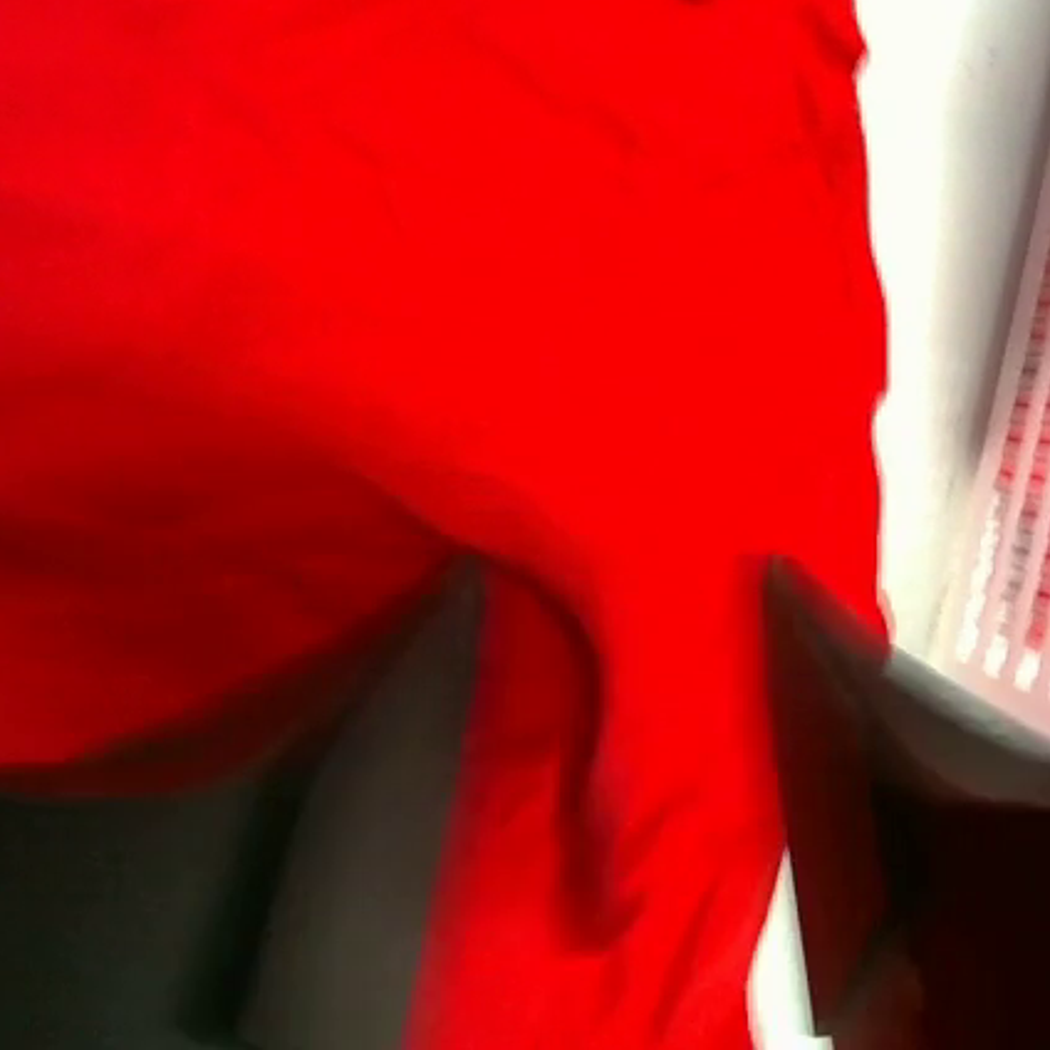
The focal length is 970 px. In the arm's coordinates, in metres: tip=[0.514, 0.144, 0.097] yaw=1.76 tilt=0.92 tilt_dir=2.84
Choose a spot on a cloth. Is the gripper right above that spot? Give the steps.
Cloth: at (352, 221)
Where the gripper would land: (444, 511)
Offset right in the image ≈ -0.020 m
Offset up in the image ≈ 0.062 m
Image right, in the arm's axes = (cos(yaw), sin(yaw)) = (cos(1.76), sin(1.76)) = (-0.188, 0.982)
Image up, in the arm's axes = (-sin(yaw), cos(yaw)) = (-0.982, -0.188)
Move = offset right * image right + offset up * image up = -0.020 * (-0.188, 0.982) + 0.062 * (-0.982, -0.188) = (-0.057, -0.031) m
Target = tip + move = (0.514, 0.144) + (-0.057, -0.031) = (0.457, 0.113) m
Length of the move = sqrt((-0.057)^2 + (-0.031)^2) = 0.065 m
Lined up (within 0.02 m)? 0.065 >= 0.02, so no
